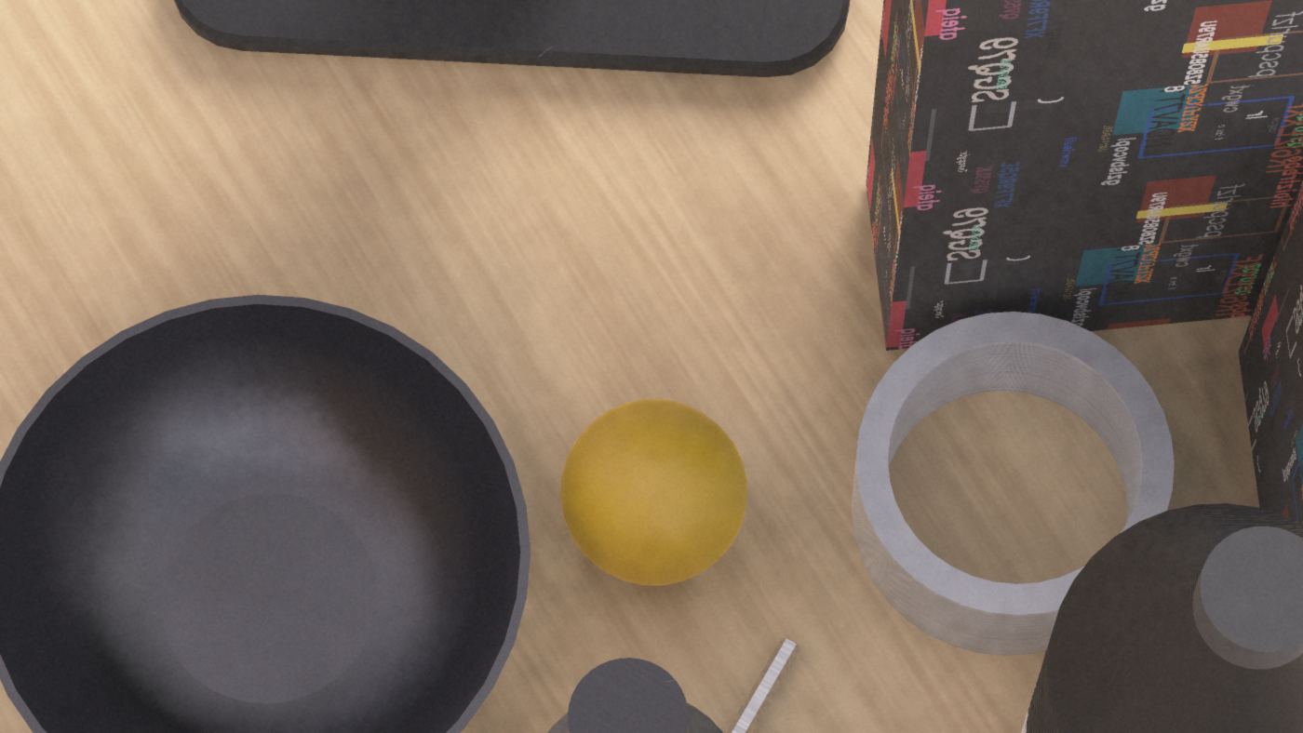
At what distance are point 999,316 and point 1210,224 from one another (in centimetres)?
7.4

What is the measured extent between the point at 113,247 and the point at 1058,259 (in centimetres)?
30.3

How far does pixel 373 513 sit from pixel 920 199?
215 millimetres

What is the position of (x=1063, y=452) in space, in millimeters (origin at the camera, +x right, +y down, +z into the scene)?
(128, 27, 1283)

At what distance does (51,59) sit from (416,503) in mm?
196

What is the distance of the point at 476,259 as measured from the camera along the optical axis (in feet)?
4.287

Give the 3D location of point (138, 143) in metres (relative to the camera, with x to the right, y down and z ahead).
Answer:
(-0.164, -0.071, 1.321)

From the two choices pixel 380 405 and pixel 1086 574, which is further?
pixel 380 405

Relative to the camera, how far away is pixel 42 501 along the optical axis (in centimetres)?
125.2

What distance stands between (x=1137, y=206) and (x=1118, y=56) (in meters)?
0.117

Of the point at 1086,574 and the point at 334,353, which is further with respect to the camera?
the point at 334,353

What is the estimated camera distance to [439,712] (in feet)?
4.041

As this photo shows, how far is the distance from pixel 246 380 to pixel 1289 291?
321mm

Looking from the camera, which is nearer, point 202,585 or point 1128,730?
point 1128,730

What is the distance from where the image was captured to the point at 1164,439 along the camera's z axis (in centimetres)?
123.4

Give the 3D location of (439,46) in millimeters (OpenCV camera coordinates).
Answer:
(-68, -102, 1319)

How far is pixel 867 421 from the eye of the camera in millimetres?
1237

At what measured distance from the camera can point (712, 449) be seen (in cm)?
123.3

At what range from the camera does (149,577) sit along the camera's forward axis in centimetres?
127.0

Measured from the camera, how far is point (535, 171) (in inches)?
51.80

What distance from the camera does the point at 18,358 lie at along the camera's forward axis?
129.8 centimetres
